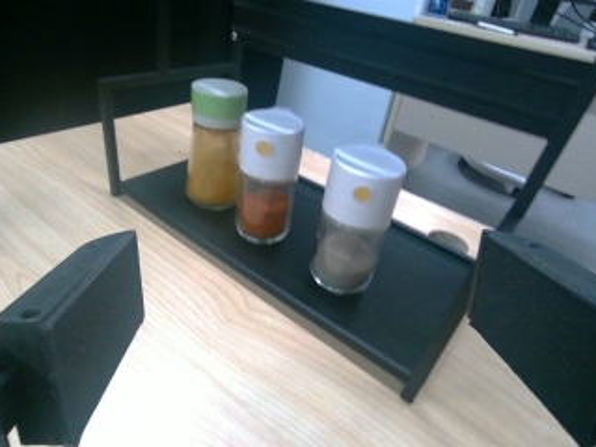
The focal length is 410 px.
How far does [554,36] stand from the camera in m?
1.428

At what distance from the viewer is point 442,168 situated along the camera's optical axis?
7.788 feet

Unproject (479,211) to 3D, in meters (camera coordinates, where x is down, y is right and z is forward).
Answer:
(-0.058, 0.857, 1.979)

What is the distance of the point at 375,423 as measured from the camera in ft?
0.930

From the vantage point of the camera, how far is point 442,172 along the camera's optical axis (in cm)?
233.7

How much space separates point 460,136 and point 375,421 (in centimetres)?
153.3

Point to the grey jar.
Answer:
[352, 228]

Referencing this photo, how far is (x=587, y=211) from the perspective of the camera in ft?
7.294

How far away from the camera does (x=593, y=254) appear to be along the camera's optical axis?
1842mm

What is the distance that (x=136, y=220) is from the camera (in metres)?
0.437

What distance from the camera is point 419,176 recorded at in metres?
2.242

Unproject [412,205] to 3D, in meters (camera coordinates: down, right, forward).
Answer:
(-0.024, 0.156, 0.567)
